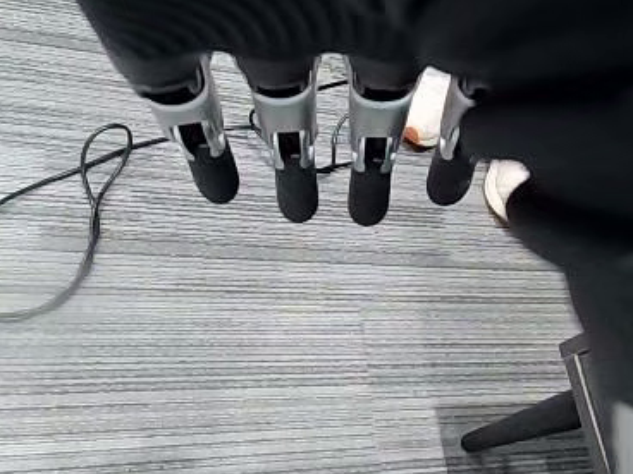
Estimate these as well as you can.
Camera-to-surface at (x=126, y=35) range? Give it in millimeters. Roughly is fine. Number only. 87
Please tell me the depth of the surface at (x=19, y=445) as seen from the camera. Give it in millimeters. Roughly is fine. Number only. 490
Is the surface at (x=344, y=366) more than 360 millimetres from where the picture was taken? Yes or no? yes
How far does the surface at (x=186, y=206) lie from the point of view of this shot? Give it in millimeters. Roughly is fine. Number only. 653
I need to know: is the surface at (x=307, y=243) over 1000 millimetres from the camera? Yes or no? no
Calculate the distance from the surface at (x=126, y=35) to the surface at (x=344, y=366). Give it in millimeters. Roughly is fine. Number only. 548
